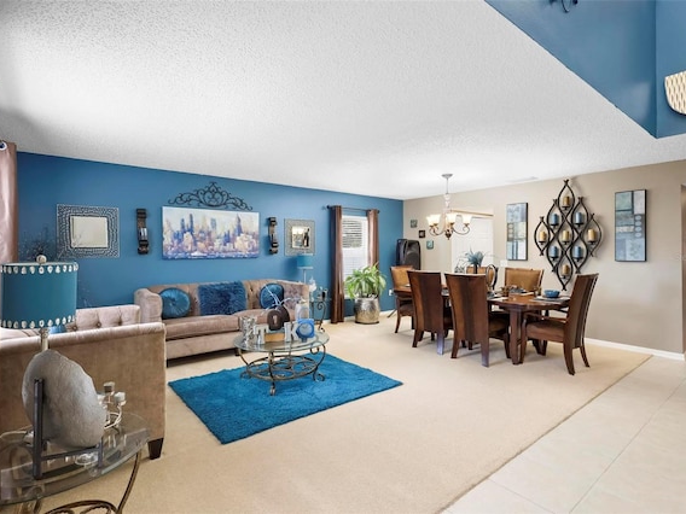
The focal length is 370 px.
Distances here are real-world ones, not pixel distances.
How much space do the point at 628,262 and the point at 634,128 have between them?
7.40ft

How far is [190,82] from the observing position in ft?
7.79

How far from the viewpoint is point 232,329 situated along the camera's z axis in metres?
4.51

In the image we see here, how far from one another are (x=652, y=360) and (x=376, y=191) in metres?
4.41

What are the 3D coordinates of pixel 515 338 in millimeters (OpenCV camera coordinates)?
(1862, 884, 4120)

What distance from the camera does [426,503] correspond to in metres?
1.88

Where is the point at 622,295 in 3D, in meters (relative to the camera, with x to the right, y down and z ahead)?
(3.62, 0.49, 4.97)

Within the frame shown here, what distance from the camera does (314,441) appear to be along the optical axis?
2.48 metres

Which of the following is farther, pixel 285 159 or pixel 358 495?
pixel 285 159

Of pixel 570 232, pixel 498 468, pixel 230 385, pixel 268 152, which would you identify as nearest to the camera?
pixel 498 468

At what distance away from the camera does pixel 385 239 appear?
754cm

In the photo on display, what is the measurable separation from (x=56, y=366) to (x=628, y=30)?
4.67 meters

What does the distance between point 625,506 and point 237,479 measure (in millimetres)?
1985

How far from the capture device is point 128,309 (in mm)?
4032

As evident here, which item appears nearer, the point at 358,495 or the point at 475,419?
the point at 358,495

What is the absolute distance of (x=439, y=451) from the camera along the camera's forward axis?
2358 millimetres

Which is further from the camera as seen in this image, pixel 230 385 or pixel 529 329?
pixel 529 329

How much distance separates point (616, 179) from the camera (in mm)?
4986

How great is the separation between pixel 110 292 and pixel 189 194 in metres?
1.59

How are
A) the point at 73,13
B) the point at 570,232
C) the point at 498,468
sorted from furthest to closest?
the point at 570,232
the point at 498,468
the point at 73,13

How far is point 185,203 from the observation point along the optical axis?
5035 mm

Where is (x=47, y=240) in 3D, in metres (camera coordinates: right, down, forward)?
(-3.29, -0.18, 4.05)

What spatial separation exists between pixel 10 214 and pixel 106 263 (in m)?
1.44
